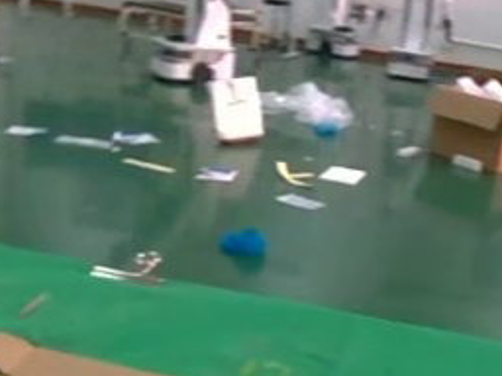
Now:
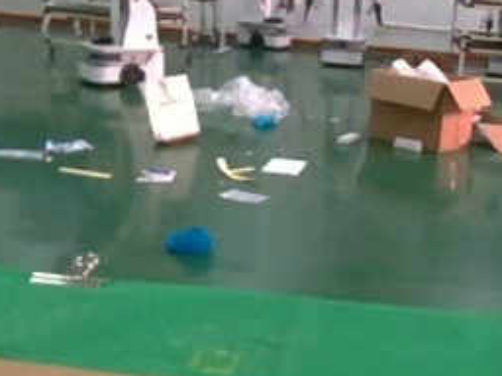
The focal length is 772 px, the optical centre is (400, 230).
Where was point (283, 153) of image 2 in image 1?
[342, 162]
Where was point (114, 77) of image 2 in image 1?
[185, 74]
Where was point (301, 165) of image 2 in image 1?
[359, 175]
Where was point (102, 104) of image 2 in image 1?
[171, 100]
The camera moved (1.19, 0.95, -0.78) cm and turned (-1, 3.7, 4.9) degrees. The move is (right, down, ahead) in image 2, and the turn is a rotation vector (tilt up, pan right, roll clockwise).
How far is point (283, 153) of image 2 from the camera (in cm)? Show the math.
Match in image 1: (342, 162)
Lens distortion: small
Without the rotation = (342, 162) rotated by (1, -3.7, -4.9) degrees = (285, 155)
Parallax in x = 285 − 283 = 2 px, too small to triangulate
Depth ≈ 408.2 cm
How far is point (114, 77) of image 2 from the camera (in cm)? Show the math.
Match in image 1: (185, 74)
Lens distortion: small
Without the rotation = (185, 74) rotated by (1, -3.7, -4.9) degrees = (116, 78)
Parallax in x = 116 − 114 = 2 px, too small to triangulate
Depth ≈ 509.3 cm
